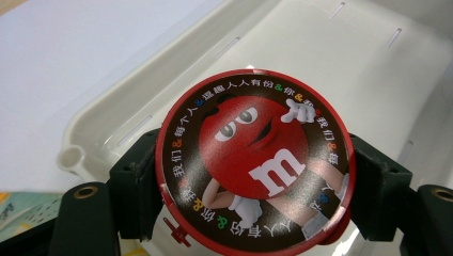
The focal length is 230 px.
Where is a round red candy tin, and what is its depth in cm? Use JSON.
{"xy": [255, 163], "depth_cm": 7.5}
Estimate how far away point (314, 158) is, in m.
0.076
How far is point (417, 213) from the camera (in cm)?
6.2
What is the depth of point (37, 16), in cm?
25.3
